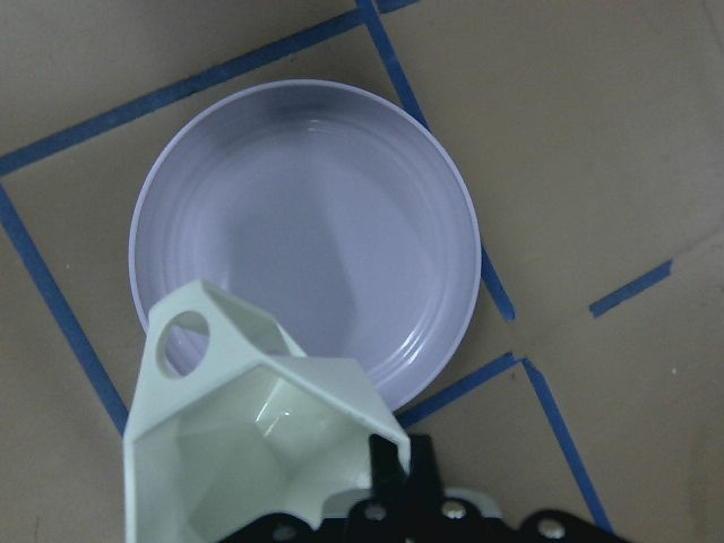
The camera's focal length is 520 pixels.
> Determine whether the point at pixel (243, 442) or the plate at pixel (318, 214) is closer to the camera.
the point at pixel (243, 442)
> i need the depth for pixel (393, 362)
A rough figure will do.
33 centimeters
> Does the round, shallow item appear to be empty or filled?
It appears empty.
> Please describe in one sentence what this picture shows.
A white, angular container with a round hole in its projecting end is seen above a pale purple plate, which rests on a brown surface marked with strips of blue tape.
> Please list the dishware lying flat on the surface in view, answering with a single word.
Plate
> Seen from the camera, which is farther off, pixel (226, 324) or pixel (424, 499)?
pixel (226, 324)
> How far off is pixel (668, 458) from whoever took this picture? A rough figure will do.
37 centimeters
